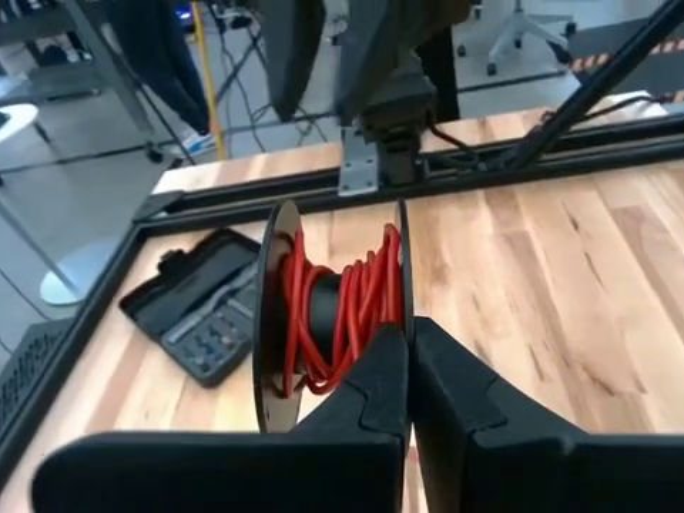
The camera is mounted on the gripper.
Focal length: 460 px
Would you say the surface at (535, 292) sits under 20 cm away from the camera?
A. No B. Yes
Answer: A. No
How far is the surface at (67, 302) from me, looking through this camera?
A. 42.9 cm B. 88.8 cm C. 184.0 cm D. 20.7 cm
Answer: C. 184.0 cm
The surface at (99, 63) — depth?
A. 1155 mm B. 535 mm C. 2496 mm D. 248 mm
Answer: C. 2496 mm
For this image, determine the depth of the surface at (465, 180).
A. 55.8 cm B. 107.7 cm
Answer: A. 55.8 cm
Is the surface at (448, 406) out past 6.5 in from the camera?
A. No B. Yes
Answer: A. No
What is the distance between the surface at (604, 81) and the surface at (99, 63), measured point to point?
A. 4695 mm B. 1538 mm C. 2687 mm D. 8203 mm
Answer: C. 2687 mm
